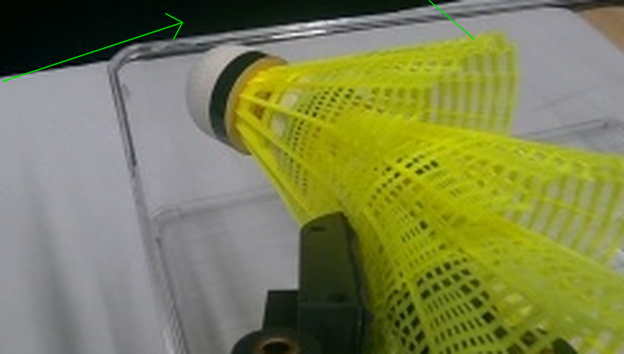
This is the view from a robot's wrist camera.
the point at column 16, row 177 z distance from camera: 23.0 centimeters
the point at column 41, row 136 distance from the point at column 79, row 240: 6.2 centimeters
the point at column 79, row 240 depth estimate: 21.2 centimeters
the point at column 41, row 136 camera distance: 24.7 centimeters
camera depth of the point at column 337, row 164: 10.5 centimeters
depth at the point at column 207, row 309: 19.7 centimeters
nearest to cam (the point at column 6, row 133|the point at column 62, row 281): The point at column 62, row 281
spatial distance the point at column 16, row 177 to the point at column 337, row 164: 17.8 centimeters
